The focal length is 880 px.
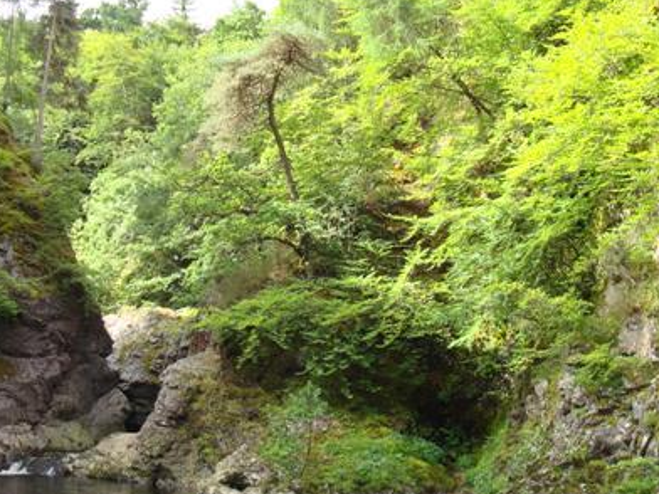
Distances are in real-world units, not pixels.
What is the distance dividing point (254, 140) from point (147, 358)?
8124mm

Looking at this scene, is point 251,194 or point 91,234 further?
point 91,234

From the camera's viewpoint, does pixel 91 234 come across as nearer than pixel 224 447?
No

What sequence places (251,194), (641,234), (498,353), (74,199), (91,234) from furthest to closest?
(91,234)
(74,199)
(251,194)
(498,353)
(641,234)

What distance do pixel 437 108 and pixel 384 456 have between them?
869 centimetres

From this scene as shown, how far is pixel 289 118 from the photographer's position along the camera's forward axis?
25917 mm

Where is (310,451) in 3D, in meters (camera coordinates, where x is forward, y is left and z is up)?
(20.22, 0.44, -4.70)

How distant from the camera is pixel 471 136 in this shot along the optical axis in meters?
21.1

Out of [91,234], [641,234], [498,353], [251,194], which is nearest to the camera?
[641,234]

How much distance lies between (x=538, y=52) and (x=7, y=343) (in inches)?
694

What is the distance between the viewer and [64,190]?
97.7 feet

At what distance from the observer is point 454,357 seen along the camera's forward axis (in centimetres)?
2348

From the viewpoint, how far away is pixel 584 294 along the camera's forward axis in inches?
683

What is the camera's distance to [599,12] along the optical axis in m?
18.6

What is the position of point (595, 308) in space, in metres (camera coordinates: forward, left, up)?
(16.69, -5.10, -1.17)

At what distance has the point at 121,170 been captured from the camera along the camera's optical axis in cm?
3794

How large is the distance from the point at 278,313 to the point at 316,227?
8.11 feet

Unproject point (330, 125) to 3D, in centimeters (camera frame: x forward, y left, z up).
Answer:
(2611, -3, 357)

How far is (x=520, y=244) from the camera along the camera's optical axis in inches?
681

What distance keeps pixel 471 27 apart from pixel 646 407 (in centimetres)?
1246

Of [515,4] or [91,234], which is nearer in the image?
[515,4]

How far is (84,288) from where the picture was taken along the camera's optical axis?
94.6ft

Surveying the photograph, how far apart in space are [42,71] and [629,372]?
30.9 meters
